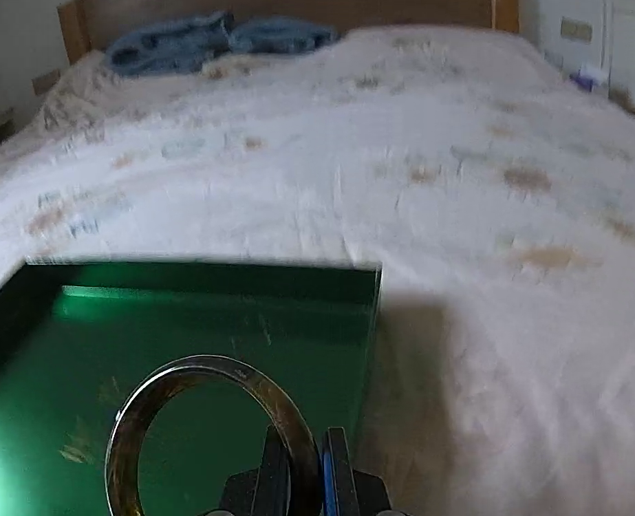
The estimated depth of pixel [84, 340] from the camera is 26.3 centimetres.
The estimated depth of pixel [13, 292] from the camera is 29.0 centimetres.
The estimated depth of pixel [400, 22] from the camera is 142.2 centimetres.
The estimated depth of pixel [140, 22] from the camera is 143.4 centimetres.
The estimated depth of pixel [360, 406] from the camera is 19.1 centimetres.
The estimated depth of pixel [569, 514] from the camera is 13.6 centimetres.
